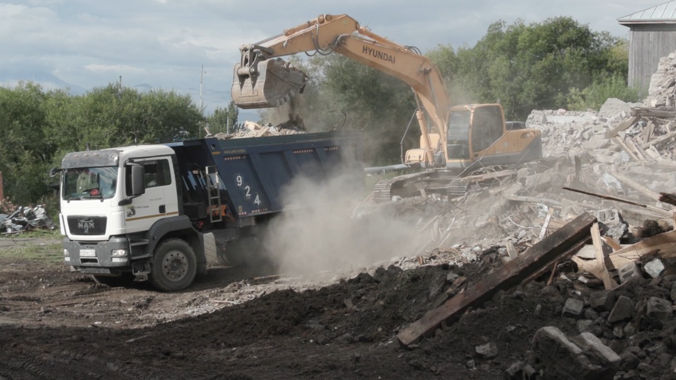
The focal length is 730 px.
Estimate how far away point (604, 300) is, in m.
7.180
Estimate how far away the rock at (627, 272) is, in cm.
787.1
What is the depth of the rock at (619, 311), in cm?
689.8
